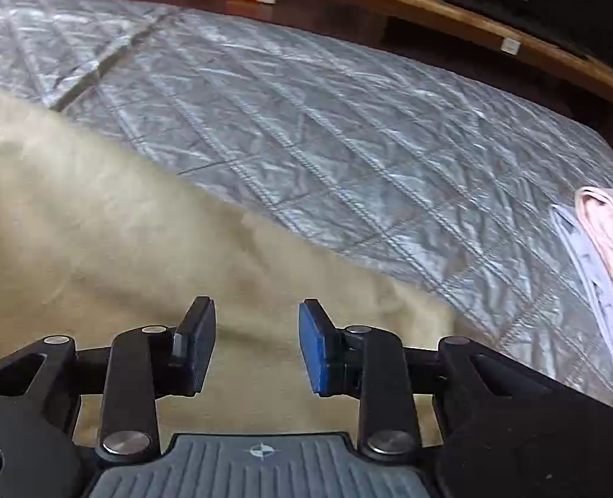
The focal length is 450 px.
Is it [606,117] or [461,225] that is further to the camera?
[606,117]

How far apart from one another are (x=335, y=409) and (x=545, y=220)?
0.880ft

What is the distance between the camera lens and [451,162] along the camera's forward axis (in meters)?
0.37

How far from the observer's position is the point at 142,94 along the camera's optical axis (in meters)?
0.34

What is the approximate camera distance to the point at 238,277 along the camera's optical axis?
8.53 inches

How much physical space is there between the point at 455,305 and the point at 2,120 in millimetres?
316

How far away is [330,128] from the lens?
1.215ft

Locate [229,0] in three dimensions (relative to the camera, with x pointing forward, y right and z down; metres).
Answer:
(0.970, -0.181, -0.607)

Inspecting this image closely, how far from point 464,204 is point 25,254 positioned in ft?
0.98

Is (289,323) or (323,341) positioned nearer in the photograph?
(323,341)

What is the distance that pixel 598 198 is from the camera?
0.959ft

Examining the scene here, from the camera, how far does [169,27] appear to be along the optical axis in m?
0.45

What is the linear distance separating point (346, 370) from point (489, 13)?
1.08 meters

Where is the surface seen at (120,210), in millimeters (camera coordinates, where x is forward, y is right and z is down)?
(223, -98, -20)

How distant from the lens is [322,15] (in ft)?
3.29

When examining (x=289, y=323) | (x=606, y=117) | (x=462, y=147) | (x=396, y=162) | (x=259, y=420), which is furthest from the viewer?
(x=606, y=117)

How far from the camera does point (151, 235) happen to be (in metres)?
0.22

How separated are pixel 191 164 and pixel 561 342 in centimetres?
27.4

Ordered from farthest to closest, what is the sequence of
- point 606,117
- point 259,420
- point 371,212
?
point 606,117 → point 371,212 → point 259,420

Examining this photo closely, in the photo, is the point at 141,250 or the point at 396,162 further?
the point at 396,162

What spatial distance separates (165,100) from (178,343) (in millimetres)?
301

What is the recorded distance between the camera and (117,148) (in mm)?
244

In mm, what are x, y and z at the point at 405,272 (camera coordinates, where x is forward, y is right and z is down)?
(266, 60, 15)
